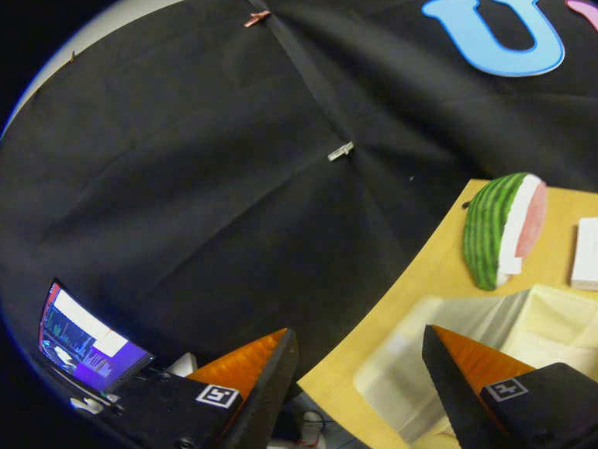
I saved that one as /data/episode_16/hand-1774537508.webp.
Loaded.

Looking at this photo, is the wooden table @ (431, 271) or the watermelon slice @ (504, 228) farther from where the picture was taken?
Between the wooden table @ (431, 271) and the watermelon slice @ (504, 228), the more distant from the lens is the wooden table.

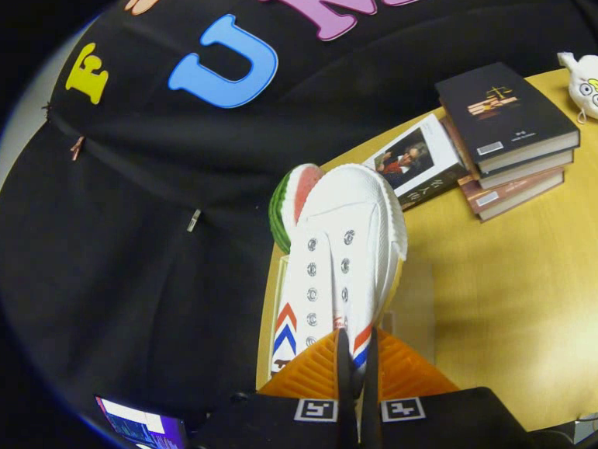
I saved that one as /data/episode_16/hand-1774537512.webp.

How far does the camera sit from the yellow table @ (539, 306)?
The range from the camera to the yellow table @ (539, 306) is 20.8 cm.

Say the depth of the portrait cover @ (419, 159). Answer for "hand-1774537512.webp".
In camera coordinates, the portrait cover @ (419, 159) has a depth of 42.0 cm.

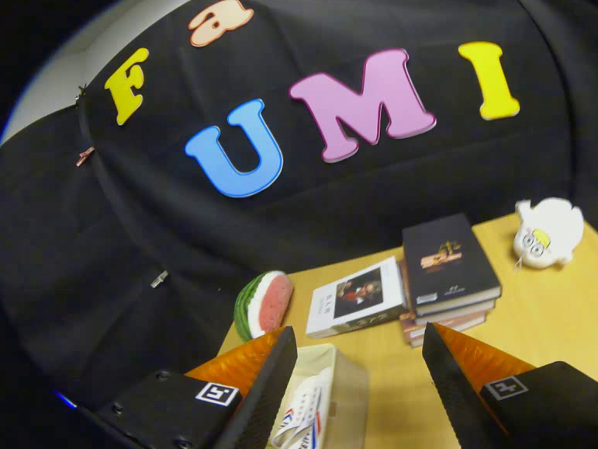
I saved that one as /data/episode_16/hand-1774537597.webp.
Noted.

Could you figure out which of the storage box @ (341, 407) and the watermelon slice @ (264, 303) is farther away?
From the camera's viewpoint, the farther of the storage box @ (341, 407) and the watermelon slice @ (264, 303) is the watermelon slice.

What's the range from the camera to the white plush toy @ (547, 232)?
In this image, the depth of the white plush toy @ (547, 232) is roughly 34.5 cm.

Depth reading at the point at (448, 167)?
The point at (448, 167) lies at roughly 67.3 cm from the camera.

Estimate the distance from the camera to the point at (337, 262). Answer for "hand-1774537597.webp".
Measured from the camera, the point at (337, 262) is 96.7 cm away.

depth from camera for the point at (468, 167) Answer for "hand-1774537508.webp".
The camera's distance to the point at (468, 167) comes out to 68.1 cm.

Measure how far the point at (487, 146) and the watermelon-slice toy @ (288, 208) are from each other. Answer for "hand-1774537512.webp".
distance from the point at (487, 146) to the watermelon-slice toy @ (288, 208) is roughly 46.3 cm

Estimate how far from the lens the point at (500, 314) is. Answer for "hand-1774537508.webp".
Along the camera's viewing axis, the point at (500, 314) is 23.5 cm out.

